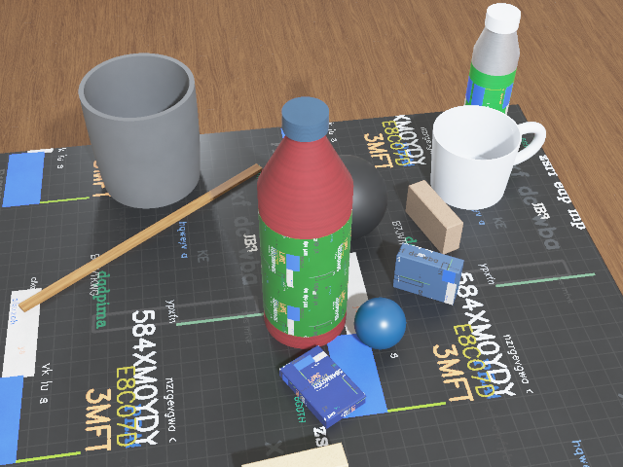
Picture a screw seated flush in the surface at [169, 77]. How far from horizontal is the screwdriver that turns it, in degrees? 0
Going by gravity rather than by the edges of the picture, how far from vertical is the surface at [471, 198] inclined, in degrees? 5
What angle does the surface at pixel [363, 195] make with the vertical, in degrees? 42
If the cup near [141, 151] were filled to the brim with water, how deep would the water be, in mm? 96
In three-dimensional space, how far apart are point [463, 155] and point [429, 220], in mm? 112
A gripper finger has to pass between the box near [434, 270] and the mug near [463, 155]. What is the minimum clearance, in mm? 94
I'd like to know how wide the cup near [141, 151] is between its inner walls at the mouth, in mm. 89
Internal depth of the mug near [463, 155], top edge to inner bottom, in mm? 54
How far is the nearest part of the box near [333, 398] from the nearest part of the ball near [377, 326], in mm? 27
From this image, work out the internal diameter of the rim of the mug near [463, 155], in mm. 75
